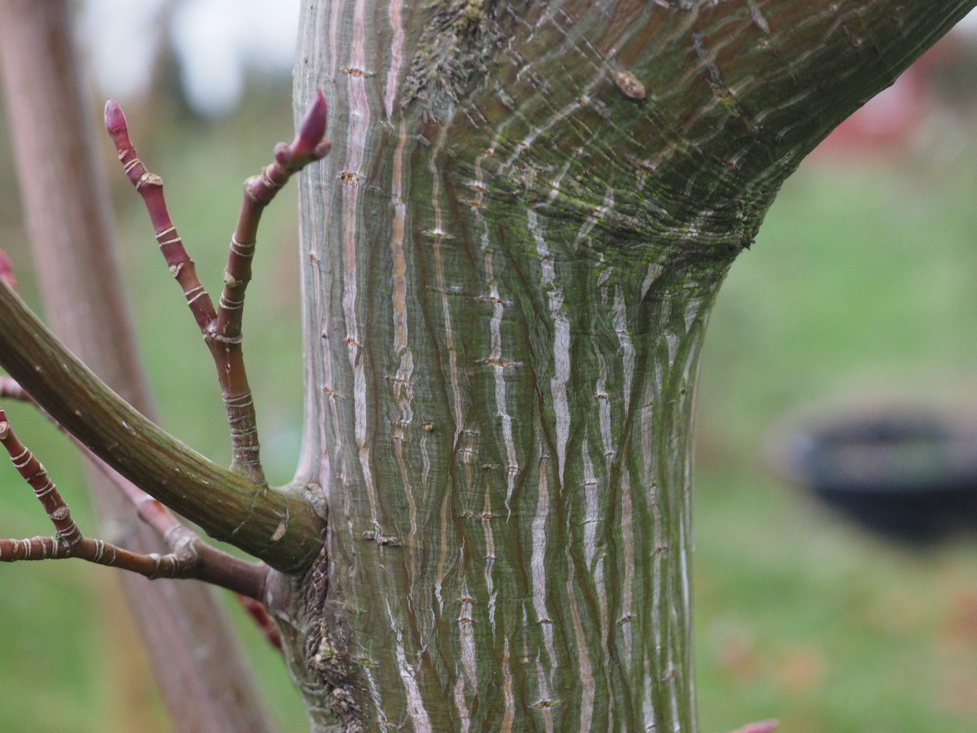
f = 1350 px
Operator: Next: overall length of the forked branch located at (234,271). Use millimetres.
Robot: 80 millimeters
